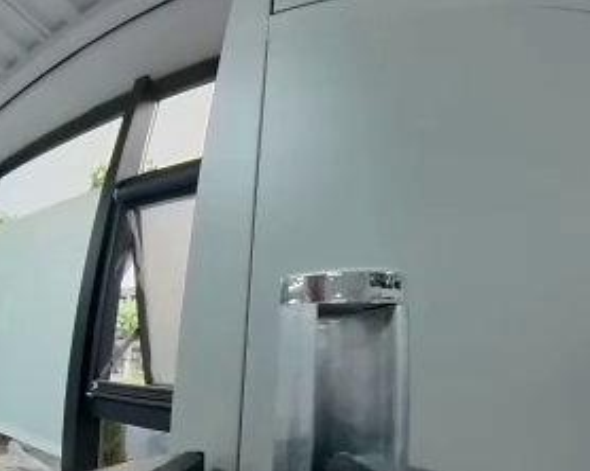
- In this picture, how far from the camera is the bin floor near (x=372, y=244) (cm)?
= Not in frame.
- Report the depth value at the point at (x=62, y=217). Use cm.
= 138.5
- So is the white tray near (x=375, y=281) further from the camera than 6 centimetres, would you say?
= White tray not visible.
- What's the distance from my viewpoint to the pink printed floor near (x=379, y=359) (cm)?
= Not in this picture.
